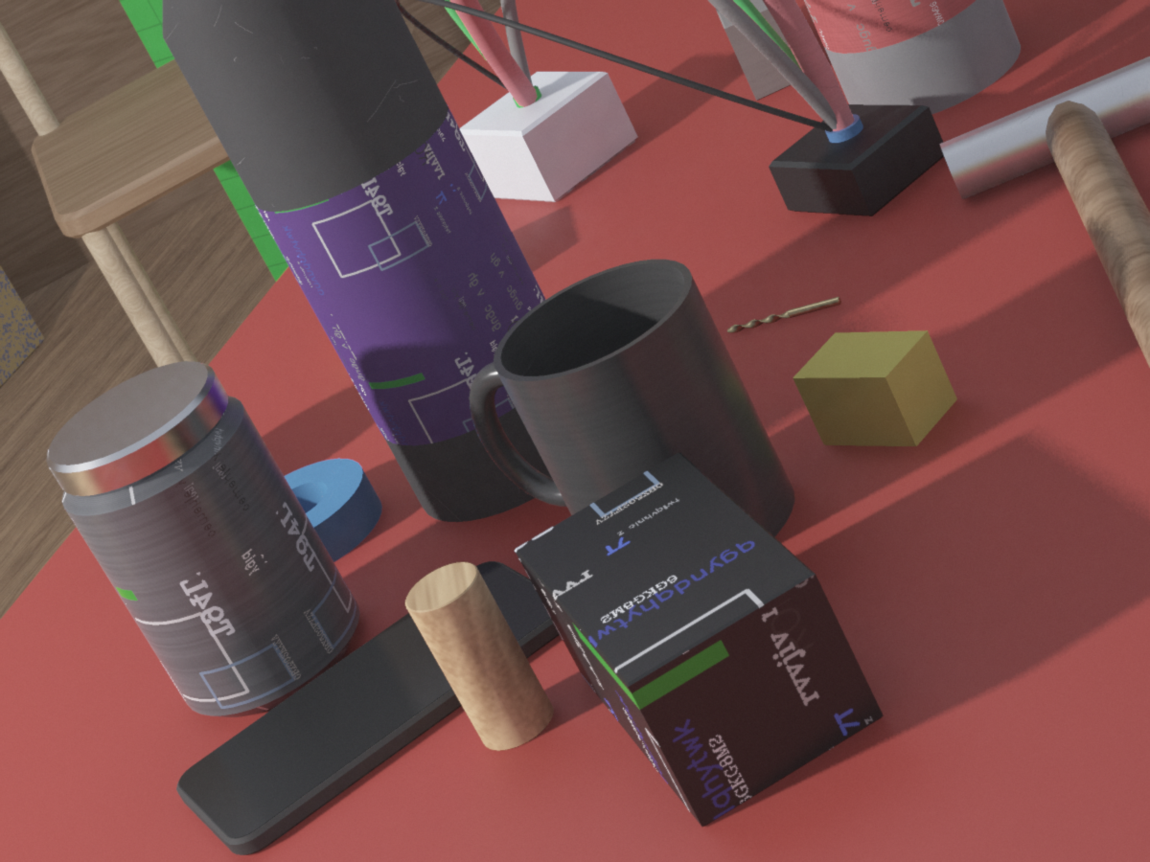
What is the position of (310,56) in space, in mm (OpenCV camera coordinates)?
(-101, -143, 974)

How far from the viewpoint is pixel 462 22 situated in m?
1.335

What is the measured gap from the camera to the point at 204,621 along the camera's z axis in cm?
97.9

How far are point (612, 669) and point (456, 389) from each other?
262 millimetres

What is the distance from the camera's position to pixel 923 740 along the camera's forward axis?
0.798 meters

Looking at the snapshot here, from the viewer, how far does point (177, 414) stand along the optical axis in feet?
3.141

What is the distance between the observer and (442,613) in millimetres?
874

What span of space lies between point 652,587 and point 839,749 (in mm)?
80

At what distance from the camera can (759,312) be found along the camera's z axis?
1.119 metres

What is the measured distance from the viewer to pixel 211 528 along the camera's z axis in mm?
966

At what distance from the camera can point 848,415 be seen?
3.183ft

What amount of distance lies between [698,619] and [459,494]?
0.278 metres

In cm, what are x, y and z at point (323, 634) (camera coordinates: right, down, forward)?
(-9.9, 8.0, 100.0)

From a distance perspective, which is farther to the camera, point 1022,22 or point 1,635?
point 1022,22

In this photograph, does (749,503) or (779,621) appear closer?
(779,621)

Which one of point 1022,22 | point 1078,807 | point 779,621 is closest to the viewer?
point 1078,807

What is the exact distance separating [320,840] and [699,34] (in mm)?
703
